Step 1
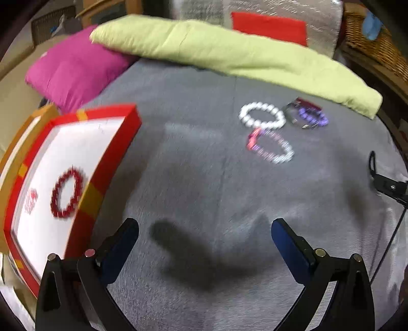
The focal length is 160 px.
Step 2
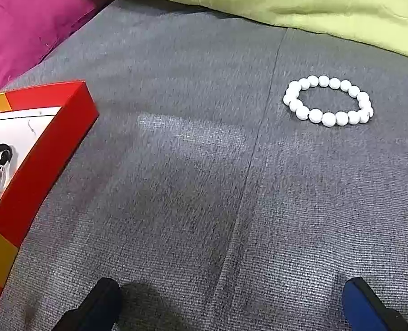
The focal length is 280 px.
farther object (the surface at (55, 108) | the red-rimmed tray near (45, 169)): the surface at (55, 108)
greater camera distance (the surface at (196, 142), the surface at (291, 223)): the surface at (196, 142)
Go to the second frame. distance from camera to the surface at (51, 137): 15.0 cm
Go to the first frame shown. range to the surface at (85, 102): 25.6 cm
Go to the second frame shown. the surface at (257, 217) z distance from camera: 12.9 cm
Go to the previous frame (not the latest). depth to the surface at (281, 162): 15.9 cm
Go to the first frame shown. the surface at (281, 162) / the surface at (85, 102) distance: 40.3 cm
